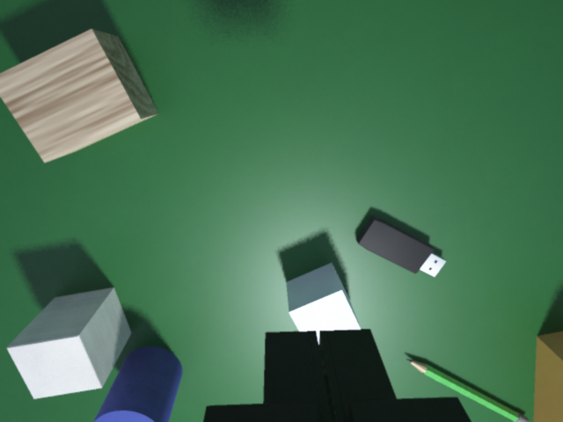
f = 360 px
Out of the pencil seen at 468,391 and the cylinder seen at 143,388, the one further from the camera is the pencil.
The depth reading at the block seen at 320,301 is 190 millimetres.
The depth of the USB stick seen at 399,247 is 206 millimetres.
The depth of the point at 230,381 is 244 millimetres.
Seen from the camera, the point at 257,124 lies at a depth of 187 millimetres.
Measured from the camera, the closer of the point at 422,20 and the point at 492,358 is the point at 422,20.
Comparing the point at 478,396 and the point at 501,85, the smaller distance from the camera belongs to the point at 501,85.
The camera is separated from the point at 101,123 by 157 millimetres.
